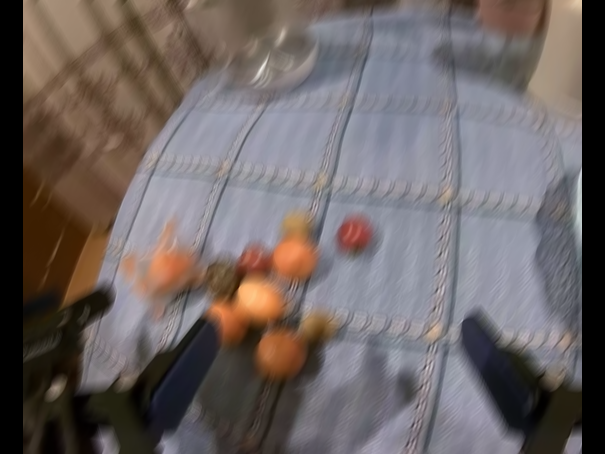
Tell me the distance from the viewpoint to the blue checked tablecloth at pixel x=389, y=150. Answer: About 284mm
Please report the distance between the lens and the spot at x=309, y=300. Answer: About 235mm
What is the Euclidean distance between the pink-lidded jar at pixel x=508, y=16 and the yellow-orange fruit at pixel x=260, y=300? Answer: About 398mm
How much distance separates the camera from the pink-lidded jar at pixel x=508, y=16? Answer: About 209mm
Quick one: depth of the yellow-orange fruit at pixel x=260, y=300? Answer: About 213mm
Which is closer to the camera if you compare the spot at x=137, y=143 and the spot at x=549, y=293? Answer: The spot at x=549, y=293
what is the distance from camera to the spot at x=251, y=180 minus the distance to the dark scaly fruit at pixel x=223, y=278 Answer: About 62mm
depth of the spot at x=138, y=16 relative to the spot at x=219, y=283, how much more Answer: About 202mm
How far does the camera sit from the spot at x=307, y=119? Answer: About 325mm
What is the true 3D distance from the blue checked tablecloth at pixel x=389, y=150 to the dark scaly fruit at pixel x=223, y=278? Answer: About 200mm
